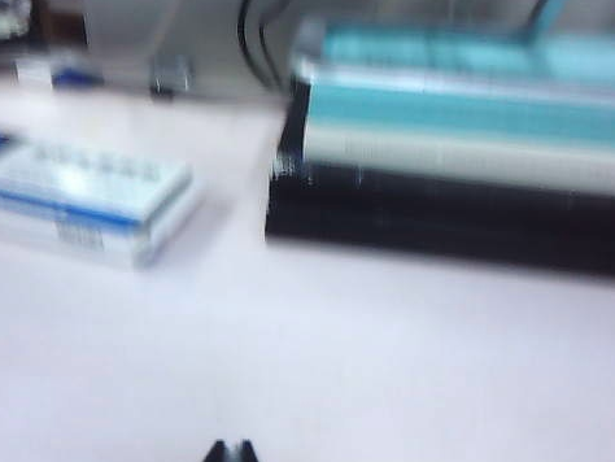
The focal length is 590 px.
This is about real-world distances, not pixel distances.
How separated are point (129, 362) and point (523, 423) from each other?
7.46 inches

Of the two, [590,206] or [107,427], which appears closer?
[107,427]

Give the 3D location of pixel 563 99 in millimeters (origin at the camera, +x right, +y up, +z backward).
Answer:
(155, 80, -363)

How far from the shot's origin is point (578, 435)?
277 millimetres

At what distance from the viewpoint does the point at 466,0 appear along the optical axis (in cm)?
51.4

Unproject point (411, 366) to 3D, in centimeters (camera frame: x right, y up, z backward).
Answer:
(5.3, -6.9, -30.4)

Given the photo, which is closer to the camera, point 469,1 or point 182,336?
point 182,336

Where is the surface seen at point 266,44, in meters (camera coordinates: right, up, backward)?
(-0.040, 0.182, -0.572)

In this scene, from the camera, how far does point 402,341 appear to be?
31.9cm

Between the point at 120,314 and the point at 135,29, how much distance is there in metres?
0.38

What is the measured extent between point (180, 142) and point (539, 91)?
0.29 meters

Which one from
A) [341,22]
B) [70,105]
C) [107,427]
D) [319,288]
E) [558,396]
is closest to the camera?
[107,427]

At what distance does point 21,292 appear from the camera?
1.074 ft

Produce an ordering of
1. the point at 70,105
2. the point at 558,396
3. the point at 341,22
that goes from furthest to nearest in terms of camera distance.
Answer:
the point at 70,105, the point at 341,22, the point at 558,396

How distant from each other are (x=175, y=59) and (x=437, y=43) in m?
0.28

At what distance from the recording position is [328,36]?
453mm

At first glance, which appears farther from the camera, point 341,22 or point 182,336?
point 341,22

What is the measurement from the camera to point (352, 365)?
30.1 cm

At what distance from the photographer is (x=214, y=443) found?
25.7 centimetres

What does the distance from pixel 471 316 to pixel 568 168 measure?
0.11m

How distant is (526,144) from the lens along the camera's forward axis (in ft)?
1.20

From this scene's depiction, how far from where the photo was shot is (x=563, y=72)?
42.0 centimetres

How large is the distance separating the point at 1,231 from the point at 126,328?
0.13 m
